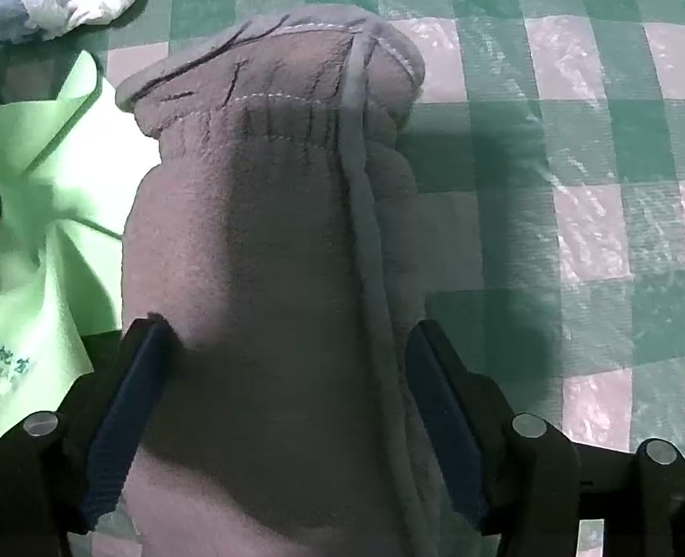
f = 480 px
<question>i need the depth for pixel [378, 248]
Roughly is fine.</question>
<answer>12 cm from the camera.</answer>
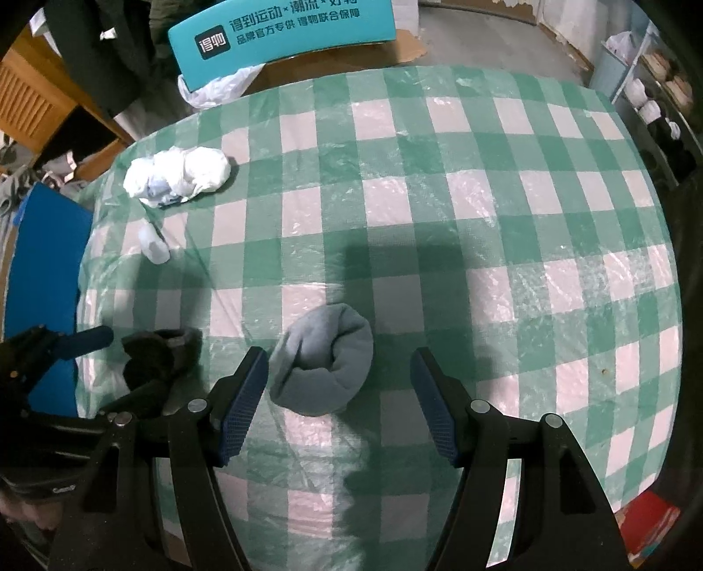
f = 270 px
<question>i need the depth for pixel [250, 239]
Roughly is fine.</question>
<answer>19 cm from the camera.</answer>
